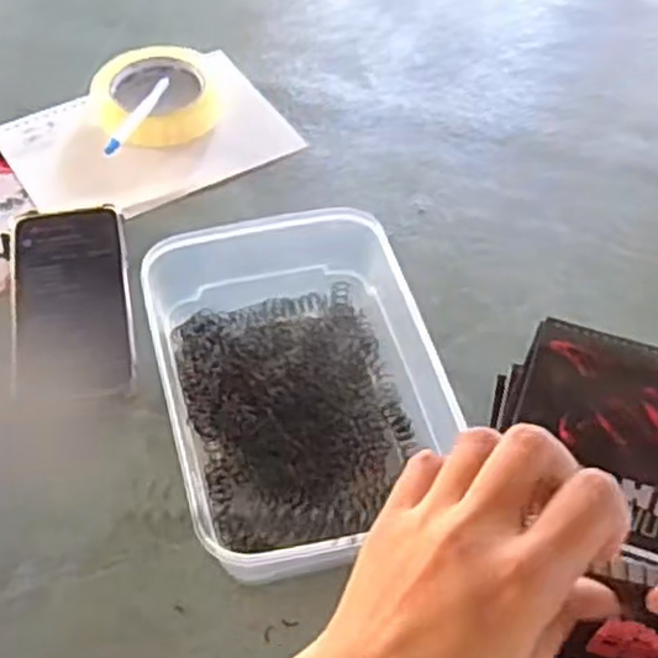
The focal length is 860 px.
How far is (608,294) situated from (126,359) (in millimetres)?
346

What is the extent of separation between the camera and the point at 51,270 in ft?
2.027

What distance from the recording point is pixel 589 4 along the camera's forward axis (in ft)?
2.903

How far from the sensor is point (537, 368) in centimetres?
54.4

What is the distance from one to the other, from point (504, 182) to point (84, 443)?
381mm

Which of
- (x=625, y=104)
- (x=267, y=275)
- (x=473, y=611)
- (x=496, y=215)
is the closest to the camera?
(x=473, y=611)

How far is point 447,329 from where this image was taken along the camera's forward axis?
2.023ft

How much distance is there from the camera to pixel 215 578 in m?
0.479

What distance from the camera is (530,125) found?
2.425 feet

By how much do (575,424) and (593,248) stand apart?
195 mm

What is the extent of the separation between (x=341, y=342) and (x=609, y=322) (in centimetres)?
19.3

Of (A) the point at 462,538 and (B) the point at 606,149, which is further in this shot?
(B) the point at 606,149

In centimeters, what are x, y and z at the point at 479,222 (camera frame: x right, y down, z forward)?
(11.5, -7.9, 66.9)

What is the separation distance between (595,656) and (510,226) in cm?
37.1

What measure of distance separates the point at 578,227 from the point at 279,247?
0.238 meters

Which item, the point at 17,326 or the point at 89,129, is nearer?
the point at 17,326

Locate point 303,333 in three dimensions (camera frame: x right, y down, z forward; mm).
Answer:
(-17, 5, 578)

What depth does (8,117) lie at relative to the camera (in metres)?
0.753

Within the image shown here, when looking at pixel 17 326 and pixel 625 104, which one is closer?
pixel 17 326

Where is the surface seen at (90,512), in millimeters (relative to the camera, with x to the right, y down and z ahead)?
(-142, 110, 503)

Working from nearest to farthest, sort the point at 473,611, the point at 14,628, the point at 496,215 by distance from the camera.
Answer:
1. the point at 473,611
2. the point at 14,628
3. the point at 496,215

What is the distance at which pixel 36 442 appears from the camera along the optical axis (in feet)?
1.749

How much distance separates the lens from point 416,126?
733mm
